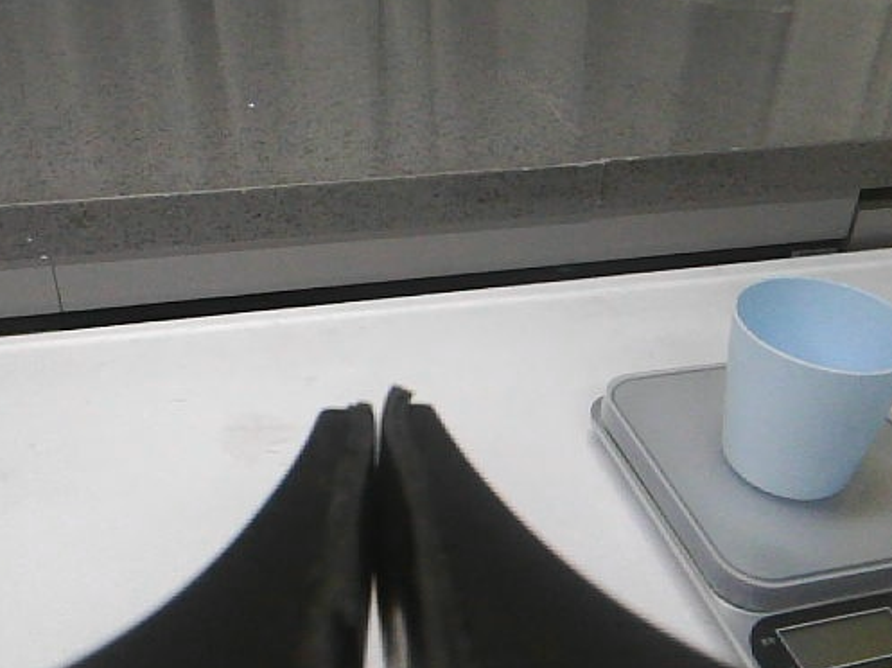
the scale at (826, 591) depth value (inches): 14.6
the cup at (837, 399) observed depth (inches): 14.3
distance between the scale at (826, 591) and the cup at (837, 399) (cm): 8.2
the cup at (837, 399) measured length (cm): 10.1
